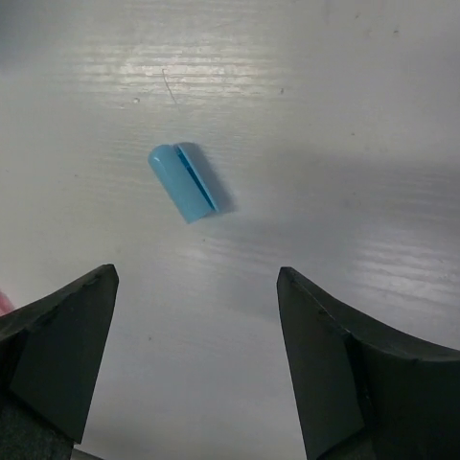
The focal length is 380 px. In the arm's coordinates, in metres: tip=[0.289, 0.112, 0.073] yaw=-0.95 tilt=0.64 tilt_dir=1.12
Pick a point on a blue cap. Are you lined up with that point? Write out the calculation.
Blue cap: pixel (185, 182)
Going straight down, the gripper lands at: (234, 232)
Gap right in the picture ~ -0.020 m
Gap up in the picture ~ 0.029 m
Picture right, in the arm's axes = (cos(yaw), sin(yaw)) = (cos(-0.95), sin(-0.95)) = (0.582, -0.813)
Picture up, in the arm's axes = (-sin(yaw), cos(yaw)) = (0.813, 0.582)
Move = gap right * picture right + gap up * picture up = -0.020 * (0.582, -0.813) + 0.029 * (0.813, 0.582) = (0.012, 0.033) m
New position = tip + move = (0.289, 0.112) + (0.012, 0.033) = (0.301, 0.145) m
Length of the move = sqrt(0.012**2 + 0.033**2) = 0.035 m
Lined up (within 0.02 m)? 0.035 >= 0.02, so no
